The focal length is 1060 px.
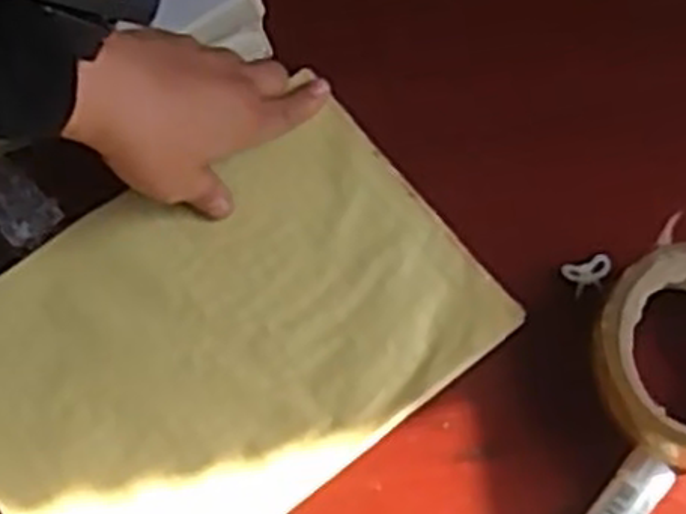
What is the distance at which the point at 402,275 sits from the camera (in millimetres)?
546

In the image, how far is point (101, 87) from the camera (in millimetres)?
438

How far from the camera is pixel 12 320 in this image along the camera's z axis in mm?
548

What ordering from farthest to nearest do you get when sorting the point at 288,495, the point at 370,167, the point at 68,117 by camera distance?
the point at 370,167, the point at 288,495, the point at 68,117

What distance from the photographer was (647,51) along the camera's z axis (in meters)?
0.620

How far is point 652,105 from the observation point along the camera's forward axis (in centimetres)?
60.8

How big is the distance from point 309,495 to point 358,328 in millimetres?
85

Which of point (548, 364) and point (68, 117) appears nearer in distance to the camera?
point (68, 117)

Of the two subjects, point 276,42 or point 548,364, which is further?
point 276,42

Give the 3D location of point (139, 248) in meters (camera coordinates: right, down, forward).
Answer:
(-0.104, -0.004, 0.556)

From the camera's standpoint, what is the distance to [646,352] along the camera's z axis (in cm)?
54.2

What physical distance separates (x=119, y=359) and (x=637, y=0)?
368mm

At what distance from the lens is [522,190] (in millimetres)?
595

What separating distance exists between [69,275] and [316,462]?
0.158 m

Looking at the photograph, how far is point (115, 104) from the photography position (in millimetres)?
448

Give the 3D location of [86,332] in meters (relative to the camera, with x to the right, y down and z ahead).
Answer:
(-0.127, 0.038, 0.542)

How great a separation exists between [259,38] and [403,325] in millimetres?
185

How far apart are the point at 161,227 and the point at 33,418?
0.114 m

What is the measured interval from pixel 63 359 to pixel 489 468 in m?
0.217

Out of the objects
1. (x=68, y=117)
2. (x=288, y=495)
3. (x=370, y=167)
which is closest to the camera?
(x=68, y=117)

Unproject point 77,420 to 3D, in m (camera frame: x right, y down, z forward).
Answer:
(-0.129, 0.079, 0.531)

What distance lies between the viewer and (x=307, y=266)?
549 mm
